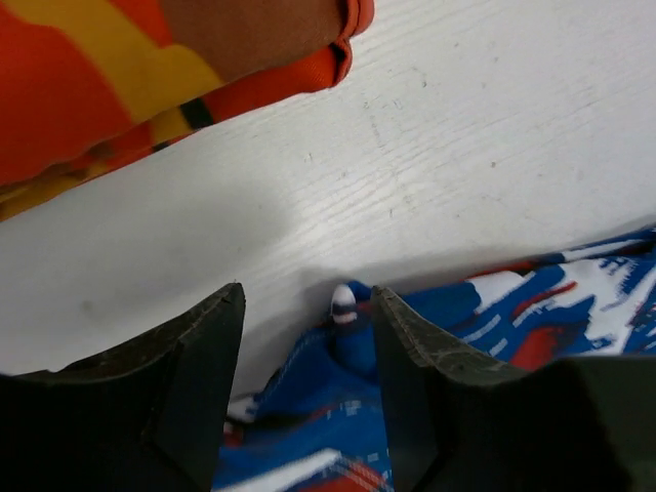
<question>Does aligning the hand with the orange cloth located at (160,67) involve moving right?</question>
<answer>no</answer>
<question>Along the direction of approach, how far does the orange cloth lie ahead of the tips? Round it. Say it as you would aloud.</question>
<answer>two centimetres</answer>
